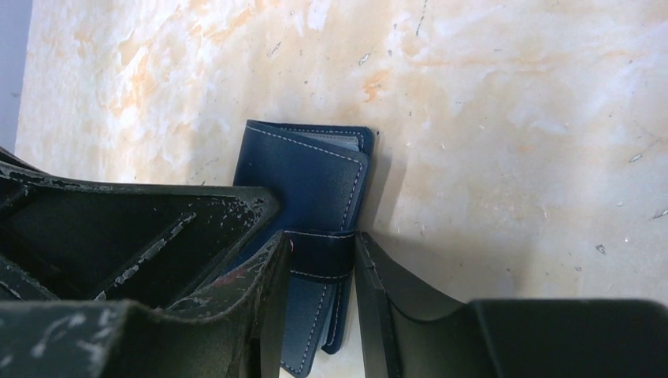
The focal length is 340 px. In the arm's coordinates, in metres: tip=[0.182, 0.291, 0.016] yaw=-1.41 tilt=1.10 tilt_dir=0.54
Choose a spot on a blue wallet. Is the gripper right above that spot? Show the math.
Blue wallet: at (307, 161)
Spot straight below the gripper: (325, 238)
Error right in the picture ≈ -0.006 m
Error up in the picture ≈ 0.033 m
Picture right, in the arm's axes = (cos(yaw), sin(yaw)) = (cos(-1.41), sin(-1.41)) = (0.160, -0.987)
Picture up, in the arm's axes = (-sin(yaw), cos(yaw)) = (0.987, 0.160)
Move = error right · picture right + error up · picture up = -0.006 · (0.160, -0.987) + 0.033 · (0.987, 0.160) = (0.032, 0.011) m
New position = tip + move = (0.182, 0.291) + (0.032, 0.011) = (0.214, 0.302) m
Distance to move = √(0.032² + 0.011²) = 0.034 m
Lined up (within 0.02 m)? 0.034 ≥ 0.02, so no
